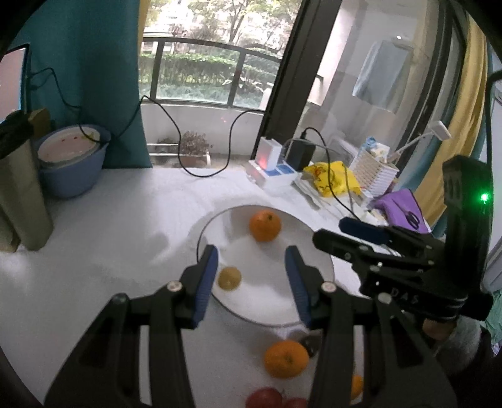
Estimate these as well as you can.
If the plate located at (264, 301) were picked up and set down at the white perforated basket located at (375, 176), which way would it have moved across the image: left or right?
Right.

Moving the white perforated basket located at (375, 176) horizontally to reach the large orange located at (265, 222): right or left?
Left.

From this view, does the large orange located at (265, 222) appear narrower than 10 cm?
Yep.

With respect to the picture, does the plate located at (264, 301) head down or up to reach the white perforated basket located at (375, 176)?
Up.

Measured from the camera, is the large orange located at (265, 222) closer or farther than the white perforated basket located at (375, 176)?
Closer.

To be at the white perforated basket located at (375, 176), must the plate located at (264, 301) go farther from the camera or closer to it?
Farther.

